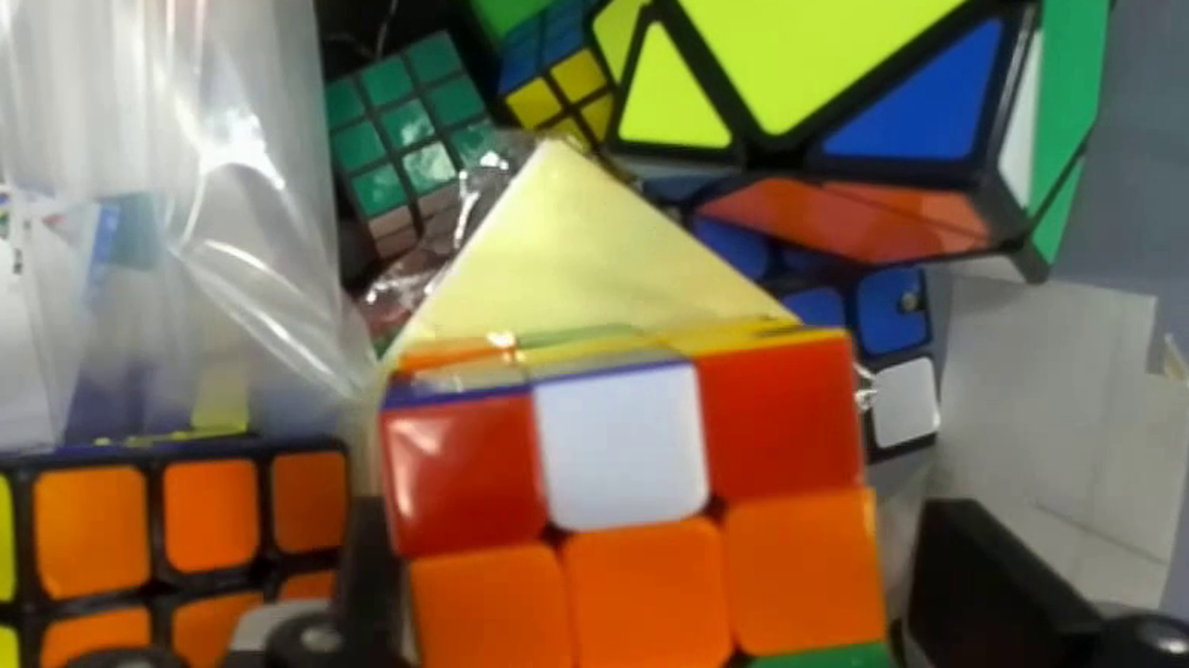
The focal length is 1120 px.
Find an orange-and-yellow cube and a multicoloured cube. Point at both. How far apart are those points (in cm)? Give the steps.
Orange-and-yellow cube: pixel (94, 532), depth ≈ 13.4 cm
Multicoloured cube: pixel (648, 595), depth ≈ 12.7 cm
Difference across the image ≈ 6.5 cm
Depth difference = 13.4 - 12.7 = 0.7 cm
Distance = sqrt(difference across the image^2 + depth difference^2) = sqrt(6.5^2 + 0.7^2) = 6.5 cm
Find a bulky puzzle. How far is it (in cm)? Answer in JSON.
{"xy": [845, 14], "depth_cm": 15.3}
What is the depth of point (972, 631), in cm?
14.8
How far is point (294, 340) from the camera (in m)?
0.169
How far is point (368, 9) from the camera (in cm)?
22.5
